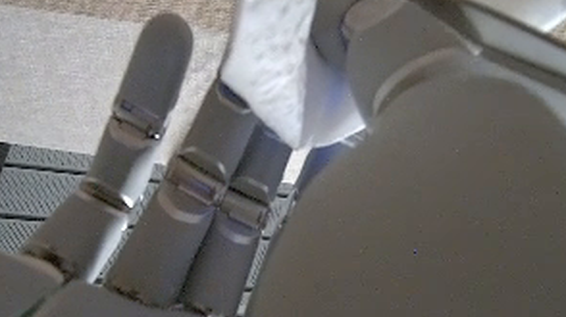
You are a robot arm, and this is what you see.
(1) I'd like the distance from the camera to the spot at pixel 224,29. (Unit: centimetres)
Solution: 58.8 cm
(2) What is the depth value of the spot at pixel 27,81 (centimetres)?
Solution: 62.2 cm
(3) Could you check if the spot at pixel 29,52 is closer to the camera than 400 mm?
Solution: no
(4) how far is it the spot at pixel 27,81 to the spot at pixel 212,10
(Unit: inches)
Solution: 11.7 in
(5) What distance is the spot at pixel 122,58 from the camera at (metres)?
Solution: 0.607 m
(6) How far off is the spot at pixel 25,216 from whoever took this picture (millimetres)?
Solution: 1383 mm
